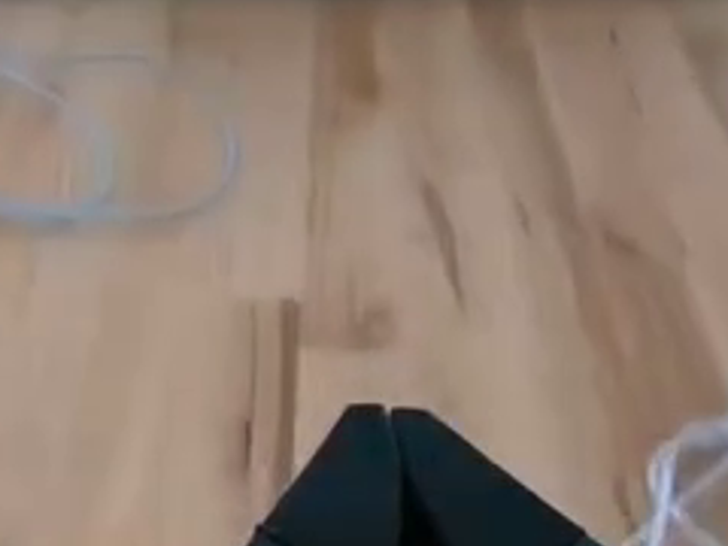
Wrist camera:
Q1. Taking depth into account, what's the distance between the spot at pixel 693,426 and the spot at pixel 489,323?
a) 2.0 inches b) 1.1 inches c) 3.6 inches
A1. c

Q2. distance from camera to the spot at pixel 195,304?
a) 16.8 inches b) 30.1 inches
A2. a

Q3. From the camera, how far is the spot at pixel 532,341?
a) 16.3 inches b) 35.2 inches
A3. a

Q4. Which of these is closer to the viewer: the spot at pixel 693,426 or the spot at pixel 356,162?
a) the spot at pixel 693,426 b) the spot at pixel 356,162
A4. a

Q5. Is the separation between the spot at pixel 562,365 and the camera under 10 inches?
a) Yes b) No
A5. b

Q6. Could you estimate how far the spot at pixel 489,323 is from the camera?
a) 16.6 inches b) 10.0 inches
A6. a

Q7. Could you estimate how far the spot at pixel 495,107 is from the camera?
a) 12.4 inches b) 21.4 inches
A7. b

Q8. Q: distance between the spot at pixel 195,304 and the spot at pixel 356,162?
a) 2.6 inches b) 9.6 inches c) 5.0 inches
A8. c

